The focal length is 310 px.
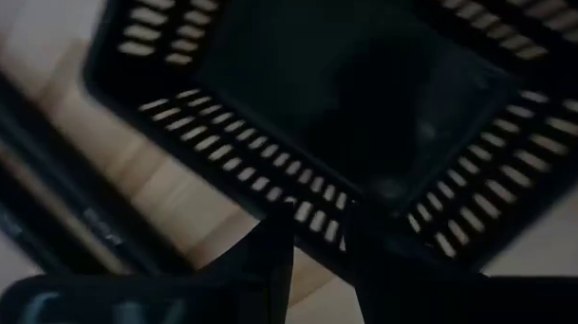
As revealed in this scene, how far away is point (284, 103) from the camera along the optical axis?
0.152 metres

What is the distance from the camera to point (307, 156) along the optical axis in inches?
6.13

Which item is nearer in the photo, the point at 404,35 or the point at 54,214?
the point at 404,35

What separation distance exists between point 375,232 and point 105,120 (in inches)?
6.52

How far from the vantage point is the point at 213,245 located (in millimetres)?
181

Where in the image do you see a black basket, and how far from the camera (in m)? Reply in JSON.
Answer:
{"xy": [303, 105], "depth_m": 0.150}

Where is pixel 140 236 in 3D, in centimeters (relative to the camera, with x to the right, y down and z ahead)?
(-8.9, 4.5, 18.6)

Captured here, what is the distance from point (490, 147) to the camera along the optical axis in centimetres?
12.9

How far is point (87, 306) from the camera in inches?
1.32

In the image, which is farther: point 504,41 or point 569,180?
point 504,41

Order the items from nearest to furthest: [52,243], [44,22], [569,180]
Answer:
1. [569,180]
2. [44,22]
3. [52,243]

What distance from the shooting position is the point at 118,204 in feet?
0.615

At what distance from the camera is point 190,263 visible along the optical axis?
0.189 metres

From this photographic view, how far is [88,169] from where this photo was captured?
189 mm

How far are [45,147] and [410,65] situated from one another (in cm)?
21.0

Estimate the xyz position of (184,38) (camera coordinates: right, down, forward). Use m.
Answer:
(-0.049, -0.058, 0.144)

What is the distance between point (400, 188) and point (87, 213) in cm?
18.1

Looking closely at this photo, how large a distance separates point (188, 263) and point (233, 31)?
0.137 metres
